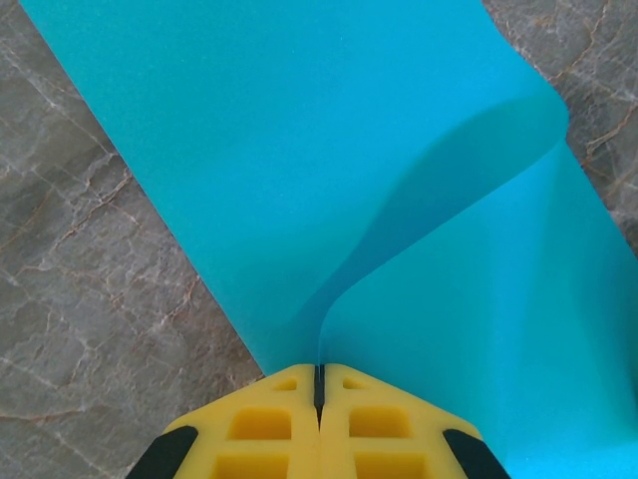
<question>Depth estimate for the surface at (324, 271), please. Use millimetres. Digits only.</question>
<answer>95</answer>
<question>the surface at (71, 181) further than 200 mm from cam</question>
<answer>Nope</answer>
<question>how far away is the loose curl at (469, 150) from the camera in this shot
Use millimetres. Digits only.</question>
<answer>96</answer>
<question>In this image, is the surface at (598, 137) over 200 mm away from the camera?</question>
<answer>Nope</answer>
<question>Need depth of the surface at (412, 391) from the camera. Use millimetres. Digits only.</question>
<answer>97</answer>
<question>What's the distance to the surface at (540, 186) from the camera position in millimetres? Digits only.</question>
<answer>97</answer>
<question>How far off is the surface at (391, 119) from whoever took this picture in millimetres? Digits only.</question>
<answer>95</answer>
